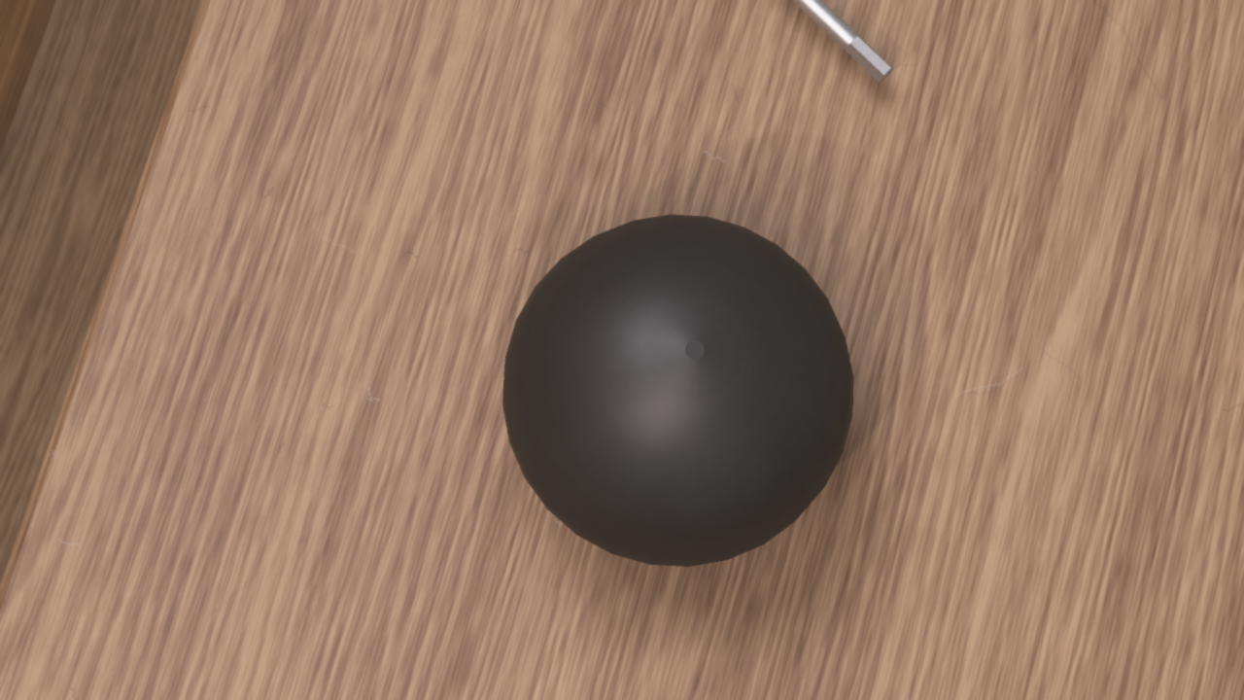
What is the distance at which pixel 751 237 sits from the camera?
459 mm

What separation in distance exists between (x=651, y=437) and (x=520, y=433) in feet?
0.100

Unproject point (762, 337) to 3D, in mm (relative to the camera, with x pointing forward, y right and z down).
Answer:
(441, 25, -2)

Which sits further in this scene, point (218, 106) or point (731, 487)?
point (218, 106)

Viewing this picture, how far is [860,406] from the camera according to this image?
0.506 metres

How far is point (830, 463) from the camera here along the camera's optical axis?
45.8 cm

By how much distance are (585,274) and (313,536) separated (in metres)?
0.085

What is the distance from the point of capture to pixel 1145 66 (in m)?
0.527

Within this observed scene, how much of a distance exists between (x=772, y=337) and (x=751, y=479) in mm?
26

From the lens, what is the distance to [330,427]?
0.497 meters

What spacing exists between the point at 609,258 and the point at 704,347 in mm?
27

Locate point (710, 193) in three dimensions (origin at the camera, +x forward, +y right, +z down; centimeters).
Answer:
(51.4, 1.9, -3.2)

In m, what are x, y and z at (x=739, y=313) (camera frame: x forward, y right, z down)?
(0.441, 0.021, -0.007)

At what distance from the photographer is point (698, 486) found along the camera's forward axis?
0.440m

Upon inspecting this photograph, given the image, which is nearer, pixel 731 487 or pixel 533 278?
pixel 731 487

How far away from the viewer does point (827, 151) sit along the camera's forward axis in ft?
1.699

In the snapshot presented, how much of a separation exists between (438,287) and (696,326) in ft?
0.277

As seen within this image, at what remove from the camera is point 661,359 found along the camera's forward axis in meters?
0.437

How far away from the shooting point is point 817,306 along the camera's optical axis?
0.455m

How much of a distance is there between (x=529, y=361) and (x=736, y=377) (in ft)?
0.131
